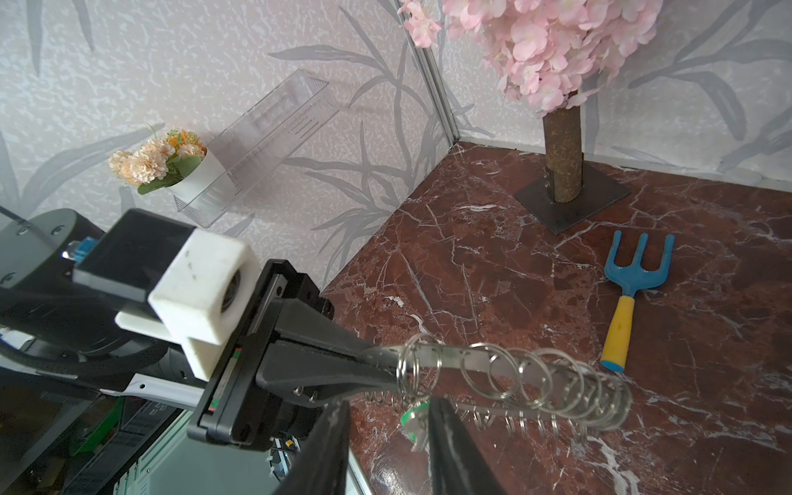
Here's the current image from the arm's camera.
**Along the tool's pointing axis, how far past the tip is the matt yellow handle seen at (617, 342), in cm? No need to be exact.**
About 22 centimeters

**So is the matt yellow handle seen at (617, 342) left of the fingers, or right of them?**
Right

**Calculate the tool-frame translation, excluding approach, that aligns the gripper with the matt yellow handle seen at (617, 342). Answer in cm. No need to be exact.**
Right: 31 centimeters / down: 18 centimeters

